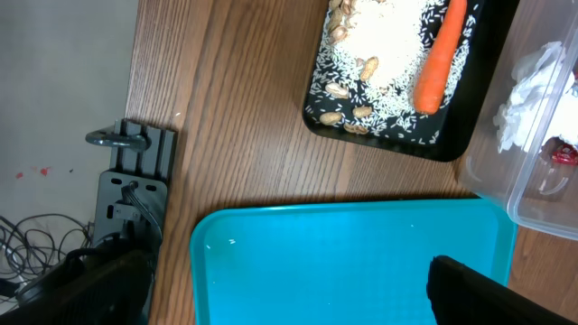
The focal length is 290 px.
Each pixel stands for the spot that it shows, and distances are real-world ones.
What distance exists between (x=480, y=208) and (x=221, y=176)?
1.091 feet

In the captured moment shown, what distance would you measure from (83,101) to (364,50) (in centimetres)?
111.4

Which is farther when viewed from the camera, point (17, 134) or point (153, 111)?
point (17, 134)

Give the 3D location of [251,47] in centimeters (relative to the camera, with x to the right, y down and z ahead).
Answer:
(-4.1, -12.3, 31.1)

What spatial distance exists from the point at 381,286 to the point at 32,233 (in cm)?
136.6

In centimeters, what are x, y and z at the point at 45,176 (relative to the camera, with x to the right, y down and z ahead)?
(-93.1, 5.0, 110.4)

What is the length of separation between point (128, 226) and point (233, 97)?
179 mm

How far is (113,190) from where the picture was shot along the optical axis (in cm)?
30.5

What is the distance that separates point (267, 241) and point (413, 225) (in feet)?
0.616

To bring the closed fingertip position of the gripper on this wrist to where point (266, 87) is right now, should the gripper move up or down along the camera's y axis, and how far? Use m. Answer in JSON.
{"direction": "up", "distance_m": 0.118}

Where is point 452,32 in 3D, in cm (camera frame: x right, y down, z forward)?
(17.1, -13.9, 30.7)

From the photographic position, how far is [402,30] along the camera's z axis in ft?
1.036

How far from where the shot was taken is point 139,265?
0.294ft

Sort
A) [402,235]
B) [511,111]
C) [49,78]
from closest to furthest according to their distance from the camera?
[511,111]
[402,235]
[49,78]

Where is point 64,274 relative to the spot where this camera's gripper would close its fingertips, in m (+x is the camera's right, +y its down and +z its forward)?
(-0.157, 0.044, 0.108)

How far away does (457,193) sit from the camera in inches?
14.75

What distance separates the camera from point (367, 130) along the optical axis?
0.342 m

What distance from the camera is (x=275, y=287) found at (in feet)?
1.243

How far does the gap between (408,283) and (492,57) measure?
29.8 cm

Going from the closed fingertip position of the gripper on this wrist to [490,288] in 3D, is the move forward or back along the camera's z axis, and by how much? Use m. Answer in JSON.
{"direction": "back", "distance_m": 0.025}

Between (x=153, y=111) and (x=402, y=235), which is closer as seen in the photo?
(x=153, y=111)

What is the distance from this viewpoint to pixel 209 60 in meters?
0.310

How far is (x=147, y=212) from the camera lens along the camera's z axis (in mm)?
315

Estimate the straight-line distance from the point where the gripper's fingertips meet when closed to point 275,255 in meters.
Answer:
0.286

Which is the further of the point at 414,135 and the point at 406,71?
the point at 414,135

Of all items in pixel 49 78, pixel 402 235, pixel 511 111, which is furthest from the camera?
pixel 49 78

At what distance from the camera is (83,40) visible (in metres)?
1.008
